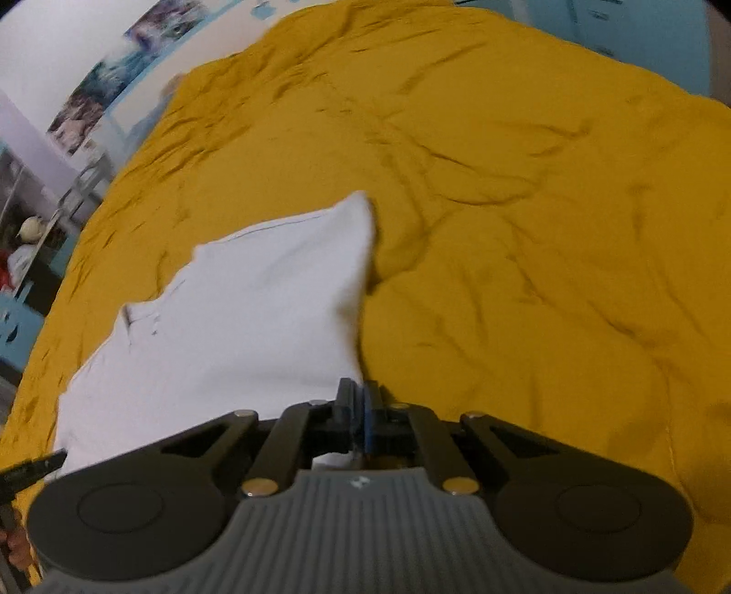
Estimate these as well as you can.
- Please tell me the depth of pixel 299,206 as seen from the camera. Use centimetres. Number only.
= 29
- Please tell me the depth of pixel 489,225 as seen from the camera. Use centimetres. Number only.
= 18
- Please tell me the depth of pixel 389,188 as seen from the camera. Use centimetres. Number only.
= 24
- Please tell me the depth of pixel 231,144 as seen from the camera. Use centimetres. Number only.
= 58
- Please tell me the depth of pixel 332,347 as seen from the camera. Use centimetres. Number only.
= 17
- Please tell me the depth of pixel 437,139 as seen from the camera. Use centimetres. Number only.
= 25
